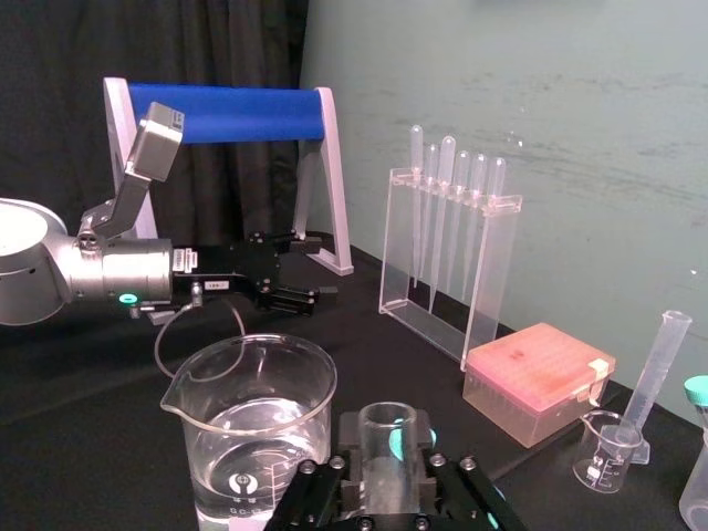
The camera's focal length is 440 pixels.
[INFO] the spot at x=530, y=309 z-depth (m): 0.846
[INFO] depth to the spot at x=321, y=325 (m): 0.550
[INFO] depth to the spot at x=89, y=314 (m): 0.551
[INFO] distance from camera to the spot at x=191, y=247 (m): 0.411
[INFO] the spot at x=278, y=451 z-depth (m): 0.227
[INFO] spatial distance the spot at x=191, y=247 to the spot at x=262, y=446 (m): 0.244
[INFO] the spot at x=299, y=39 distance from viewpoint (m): 1.141
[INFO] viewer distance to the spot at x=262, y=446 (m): 0.224
